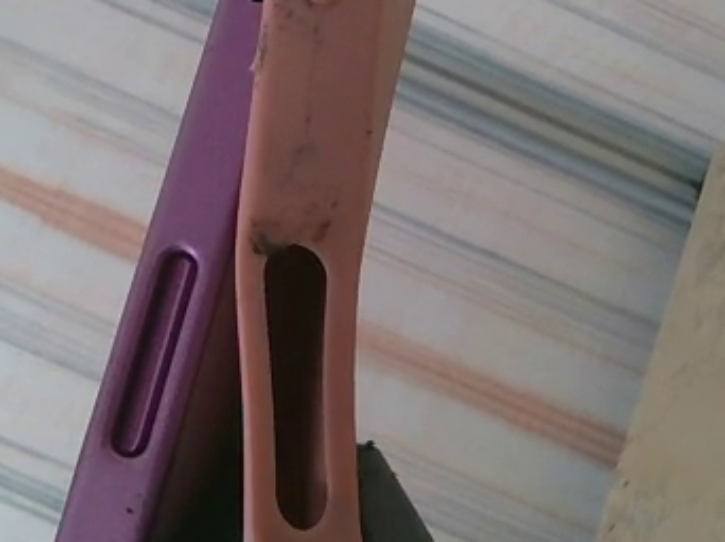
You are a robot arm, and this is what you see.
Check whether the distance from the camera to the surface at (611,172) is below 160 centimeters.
yes
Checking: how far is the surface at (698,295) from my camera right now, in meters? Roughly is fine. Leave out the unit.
0.68
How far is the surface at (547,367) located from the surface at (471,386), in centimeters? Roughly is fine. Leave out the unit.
7
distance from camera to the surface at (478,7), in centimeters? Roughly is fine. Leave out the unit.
68
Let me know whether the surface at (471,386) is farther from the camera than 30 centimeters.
yes
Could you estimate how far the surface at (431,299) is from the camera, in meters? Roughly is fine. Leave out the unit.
0.76
